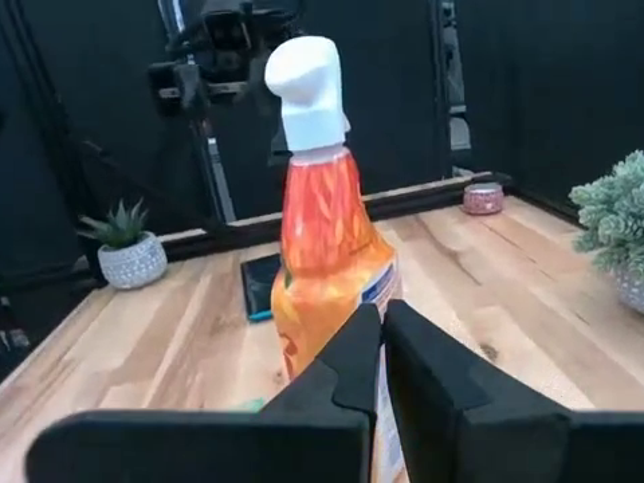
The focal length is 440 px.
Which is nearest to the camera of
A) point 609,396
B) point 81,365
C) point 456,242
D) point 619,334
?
point 609,396

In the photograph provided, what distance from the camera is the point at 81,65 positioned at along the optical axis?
78.4cm

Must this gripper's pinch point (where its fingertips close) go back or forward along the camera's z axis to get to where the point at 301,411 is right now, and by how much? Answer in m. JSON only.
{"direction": "back", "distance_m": 0.052}

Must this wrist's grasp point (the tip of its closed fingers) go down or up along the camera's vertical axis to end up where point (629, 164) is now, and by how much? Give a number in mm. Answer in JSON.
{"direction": "up", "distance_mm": 84}

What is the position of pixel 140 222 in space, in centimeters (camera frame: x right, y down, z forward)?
(-27.4, -2.9, 66.7)

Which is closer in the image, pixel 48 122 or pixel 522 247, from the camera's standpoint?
pixel 522 247

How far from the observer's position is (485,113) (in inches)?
55.95

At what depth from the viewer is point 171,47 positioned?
0.467m

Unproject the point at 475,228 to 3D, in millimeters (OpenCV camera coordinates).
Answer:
(228, -19, 636)

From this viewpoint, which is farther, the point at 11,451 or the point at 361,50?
the point at 361,50

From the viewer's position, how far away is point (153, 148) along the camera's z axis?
843mm

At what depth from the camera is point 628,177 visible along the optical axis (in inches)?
13.32

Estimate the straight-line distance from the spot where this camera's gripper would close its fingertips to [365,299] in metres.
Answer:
0.126

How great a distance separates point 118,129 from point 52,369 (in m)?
0.494

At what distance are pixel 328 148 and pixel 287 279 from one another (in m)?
0.073

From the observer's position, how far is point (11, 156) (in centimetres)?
72.3

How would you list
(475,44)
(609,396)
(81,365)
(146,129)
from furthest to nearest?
(475,44) → (146,129) → (81,365) → (609,396)

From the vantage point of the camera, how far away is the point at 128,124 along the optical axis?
824 mm

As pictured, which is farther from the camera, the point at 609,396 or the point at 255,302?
the point at 255,302

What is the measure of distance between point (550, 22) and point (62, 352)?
156.4cm

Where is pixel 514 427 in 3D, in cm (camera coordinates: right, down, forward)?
(2.0, 1.9, 4.4)

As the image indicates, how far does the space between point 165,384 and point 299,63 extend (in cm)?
33.1

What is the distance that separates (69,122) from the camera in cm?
68.5

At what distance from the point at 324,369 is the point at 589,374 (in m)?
0.335

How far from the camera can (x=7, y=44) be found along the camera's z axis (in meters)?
0.631

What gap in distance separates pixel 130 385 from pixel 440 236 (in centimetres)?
44.0

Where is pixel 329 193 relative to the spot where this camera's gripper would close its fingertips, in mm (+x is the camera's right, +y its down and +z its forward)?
(-11, -44, 119)
